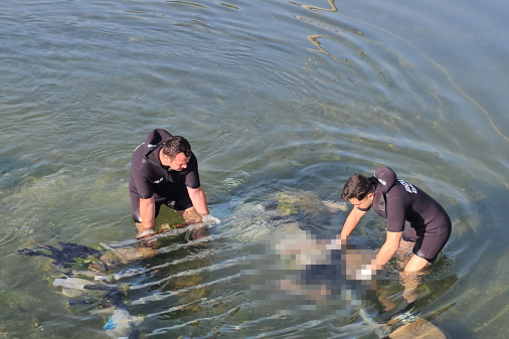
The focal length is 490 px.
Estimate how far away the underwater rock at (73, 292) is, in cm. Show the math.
Opposite edges: (61, 291), (82, 294)
Actual span ≈ 24.6 cm
Span in the image = √((82 - 61)² + (294 - 291)²) = 21 px
Depth = focal length · actual span / span in the image = 490 · 24.6 / 21 = 574.0 cm
